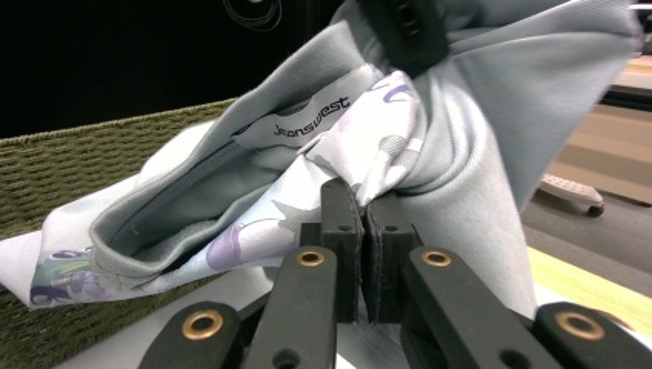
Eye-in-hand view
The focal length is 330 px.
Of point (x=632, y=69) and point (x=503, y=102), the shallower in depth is point (x=503, y=102).
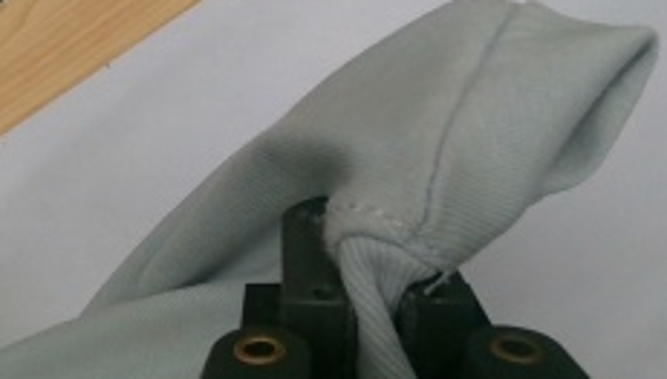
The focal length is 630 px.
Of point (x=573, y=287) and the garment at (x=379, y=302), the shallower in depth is the garment at (x=379, y=302).
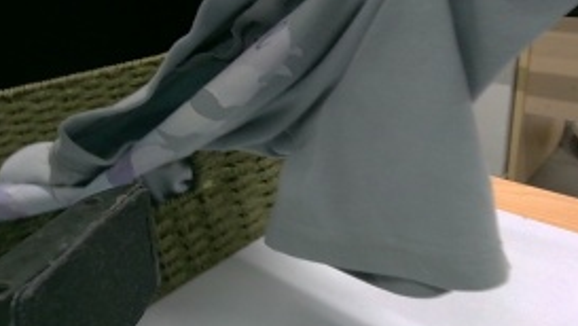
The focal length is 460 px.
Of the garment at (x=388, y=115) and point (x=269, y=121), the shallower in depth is the garment at (x=388, y=115).
